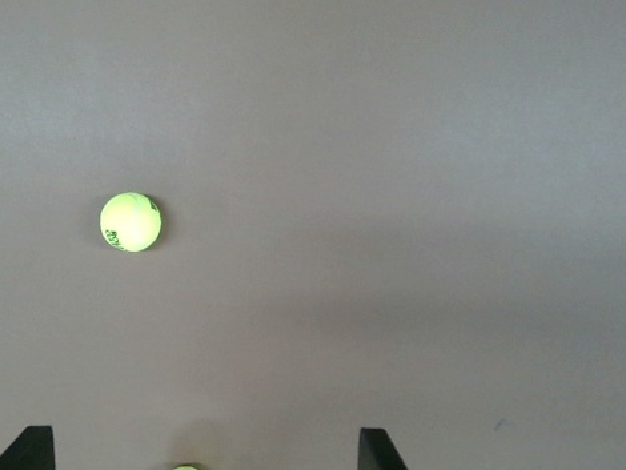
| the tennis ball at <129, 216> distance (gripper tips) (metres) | 0.434 |
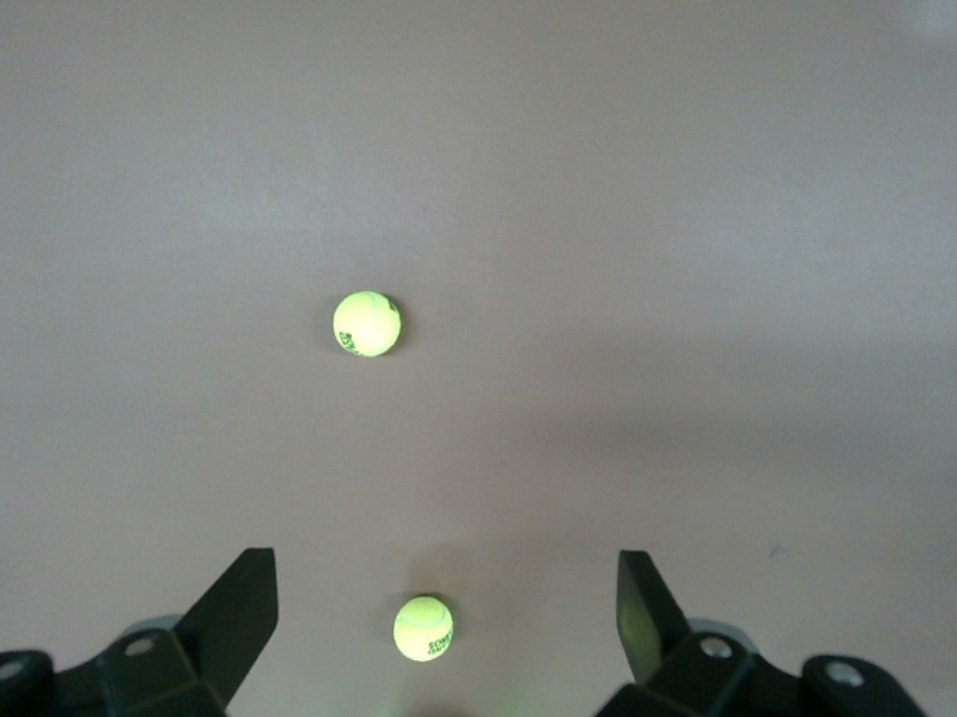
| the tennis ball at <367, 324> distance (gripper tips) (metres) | 0.440 |
